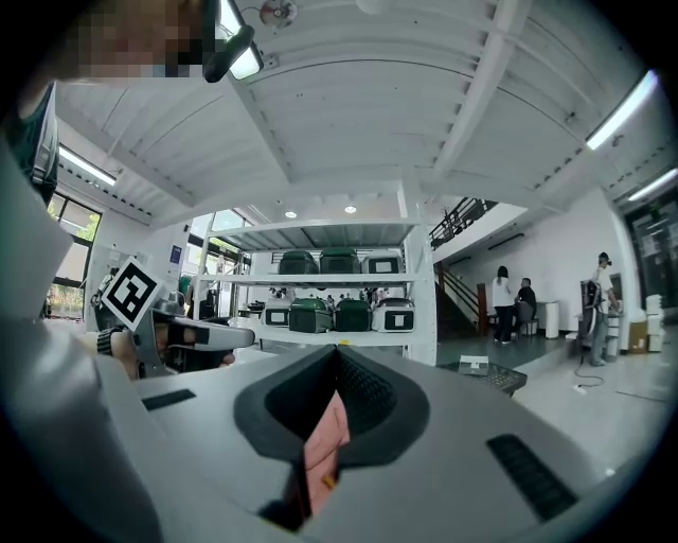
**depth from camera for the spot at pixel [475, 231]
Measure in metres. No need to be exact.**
3.2

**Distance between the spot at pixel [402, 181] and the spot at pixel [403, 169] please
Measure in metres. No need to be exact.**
0.2

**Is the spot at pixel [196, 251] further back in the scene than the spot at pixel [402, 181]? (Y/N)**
Y

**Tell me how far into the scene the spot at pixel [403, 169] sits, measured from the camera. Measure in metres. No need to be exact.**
1.7

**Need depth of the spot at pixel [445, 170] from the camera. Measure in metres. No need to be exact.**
1.5

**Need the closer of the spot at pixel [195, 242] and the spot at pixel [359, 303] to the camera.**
spot at pixel [359, 303]

